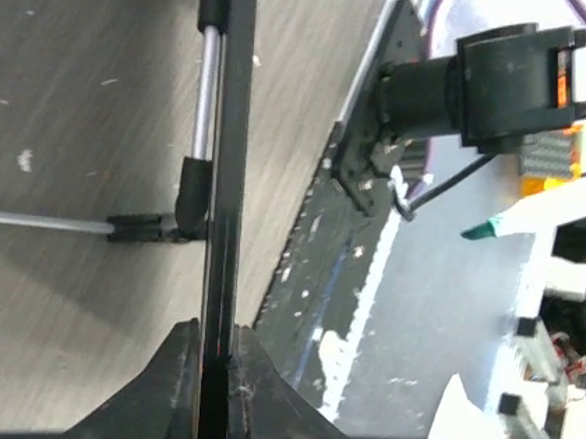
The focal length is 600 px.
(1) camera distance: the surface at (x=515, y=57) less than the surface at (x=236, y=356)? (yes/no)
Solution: No
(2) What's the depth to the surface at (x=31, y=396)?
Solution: 0.267 metres
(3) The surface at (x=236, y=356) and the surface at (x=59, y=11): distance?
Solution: 0.233 metres
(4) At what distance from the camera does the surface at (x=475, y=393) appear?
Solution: 0.745 metres
